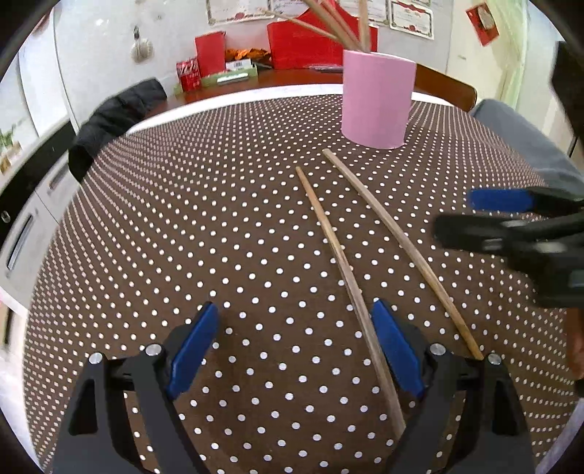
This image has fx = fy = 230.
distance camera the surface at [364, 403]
3.6 in
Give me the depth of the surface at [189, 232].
6.4 in
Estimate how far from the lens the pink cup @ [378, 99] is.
7.1 in
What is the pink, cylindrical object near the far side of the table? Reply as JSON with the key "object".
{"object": "cup"}
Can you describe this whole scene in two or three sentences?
A table with a brown, white-dotted cloth fills most of the view, with two thin wooden sticks lying on it and a pink cup holding more sticks near the far edge. Black gripper fingers with blue pads reach in from the bottom, and another dark gripper shows at the right. Behind the table are some red items on a brown surface and papers on a pale wall.
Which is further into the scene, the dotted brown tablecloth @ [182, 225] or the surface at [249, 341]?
the dotted brown tablecloth @ [182, 225]
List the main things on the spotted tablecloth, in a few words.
Two thin wooden sticks, a pink cup with sticks
